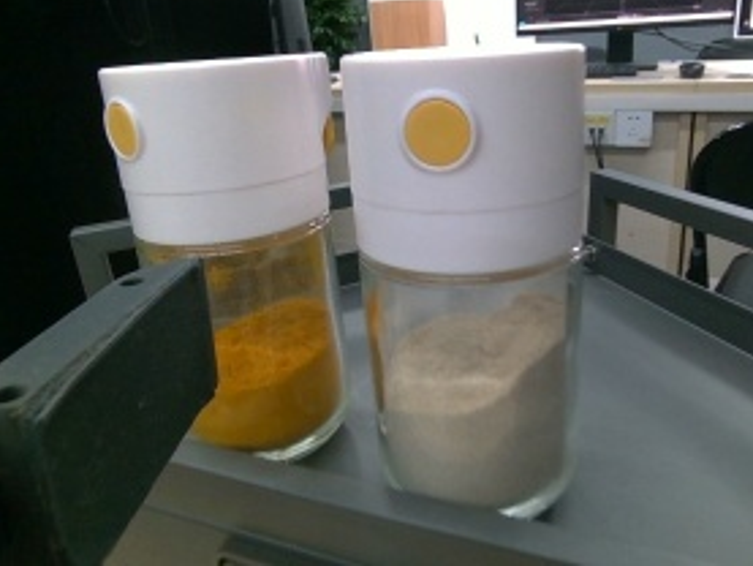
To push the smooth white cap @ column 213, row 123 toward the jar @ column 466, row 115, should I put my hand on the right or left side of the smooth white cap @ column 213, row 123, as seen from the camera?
left
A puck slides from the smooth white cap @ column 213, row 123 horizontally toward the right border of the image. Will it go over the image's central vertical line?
yes
